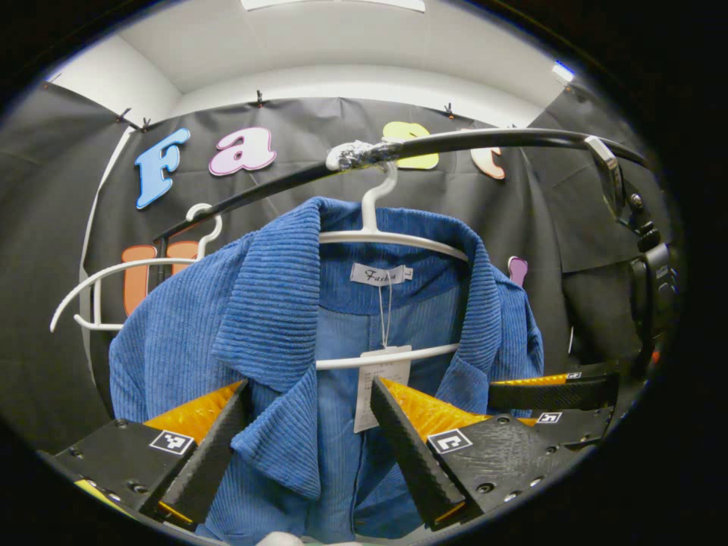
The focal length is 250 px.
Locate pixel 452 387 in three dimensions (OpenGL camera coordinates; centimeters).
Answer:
(7.0, -9.3, -15.3)

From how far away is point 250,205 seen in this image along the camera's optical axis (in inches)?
22.54

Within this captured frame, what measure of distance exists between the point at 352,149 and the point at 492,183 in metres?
0.74

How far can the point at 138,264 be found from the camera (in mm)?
170

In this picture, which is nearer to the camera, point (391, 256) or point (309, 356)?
point (309, 356)

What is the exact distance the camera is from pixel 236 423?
8.4 centimetres

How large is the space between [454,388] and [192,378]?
0.17 metres

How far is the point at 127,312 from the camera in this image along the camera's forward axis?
0.44 meters

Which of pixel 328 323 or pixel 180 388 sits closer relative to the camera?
pixel 180 388

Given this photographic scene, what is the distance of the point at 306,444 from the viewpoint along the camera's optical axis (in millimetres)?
97

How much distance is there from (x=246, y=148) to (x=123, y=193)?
47.1 centimetres

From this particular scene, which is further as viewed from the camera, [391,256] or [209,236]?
[209,236]

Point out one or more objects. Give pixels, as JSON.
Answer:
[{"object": "black rail", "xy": [497, 138]}]

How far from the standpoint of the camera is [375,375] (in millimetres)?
167

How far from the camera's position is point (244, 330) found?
10.6 centimetres

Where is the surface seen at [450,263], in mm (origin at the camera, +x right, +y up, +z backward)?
(67, 8, -181)

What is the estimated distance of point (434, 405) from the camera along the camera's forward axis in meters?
0.11

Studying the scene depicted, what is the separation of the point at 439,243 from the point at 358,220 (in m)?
0.06
